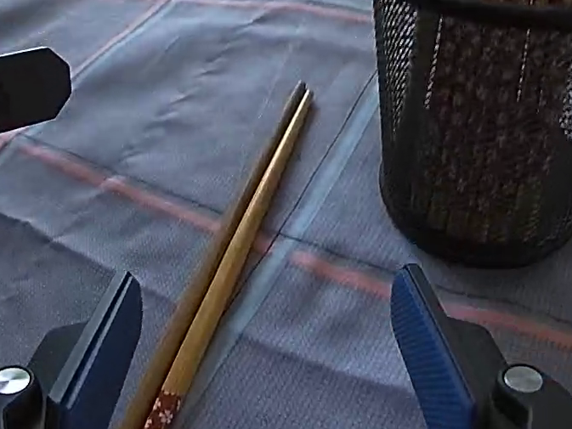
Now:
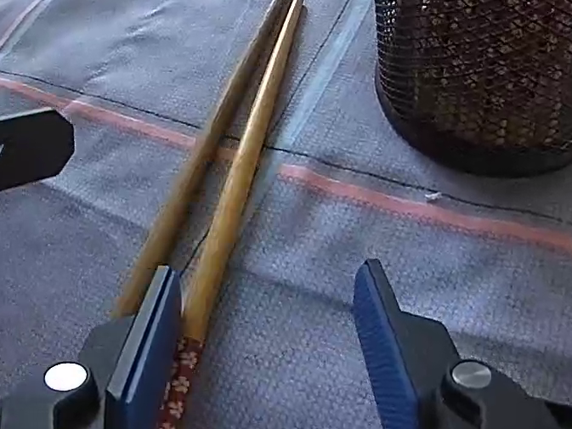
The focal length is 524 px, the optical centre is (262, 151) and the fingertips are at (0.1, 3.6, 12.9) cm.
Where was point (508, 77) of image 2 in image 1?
[493, 183]
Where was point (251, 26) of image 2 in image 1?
[270, 119]
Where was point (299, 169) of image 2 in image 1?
[307, 257]
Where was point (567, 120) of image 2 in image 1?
[544, 220]
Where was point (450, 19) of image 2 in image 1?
[445, 131]
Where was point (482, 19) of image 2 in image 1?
[472, 132]
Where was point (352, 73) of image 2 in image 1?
[359, 168]
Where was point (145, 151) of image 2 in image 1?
[174, 232]
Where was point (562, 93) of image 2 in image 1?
[540, 199]
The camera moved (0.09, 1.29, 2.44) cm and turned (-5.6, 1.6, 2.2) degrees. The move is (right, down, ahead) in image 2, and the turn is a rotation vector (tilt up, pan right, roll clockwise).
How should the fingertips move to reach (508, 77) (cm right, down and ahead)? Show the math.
Same point in image 1: (493, 183)
Lens distortion: too large to triangulate
Depth by eye ≈ 11.9 cm
Right of the camera ≈ 6.1 cm
Down from the camera ≈ -1.8 cm
From the fingertips = (right, down, depth) − fingertips = (6.1, -1.8, 11.9) − (0.1, 3.6, 12.9) = (6.0, -5.4, -1.0) cm
Would the fingertips close on that exact spot? no
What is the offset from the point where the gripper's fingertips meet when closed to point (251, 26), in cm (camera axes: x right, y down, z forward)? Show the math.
Same point in image 1: (270, 119)
Lens distortion: small
With the camera's turn undone = (270, 119) rotated by (5.6, -1.6, -2.2) degrees = (253, 67)
Parallax in y = 67 − 26 = 41 px
Pixels from centre = 67 − 151 = -84 px
Depth = (focal length × move down − pixels from centre × move ahead) ÷ parallax = (524 × 1.29 − (-84) × 2.44) ÷ 41 = (675.96 − (-204.96)) ÷ 41 = 880.92 ÷ 41 = 21.5 cm
Right of the camera = (x − centre x) × depth ÷ focal length = (251 − 262) × 21.5 ÷ 524 = -0.5 cm
Down from the camera = (y − centre y) × depth ÷ focal length = (26 − 151) × 21.5 ÷ 524 = -5.1 cm
From the fingertips = (right, down, depth) − fingertips = (-0.5, -5.1, 21.5) − (0.1, 3.6, 12.9) = (-0.6, -8.7, 8.6) cm
Would the fingertips close on that exact spot? no
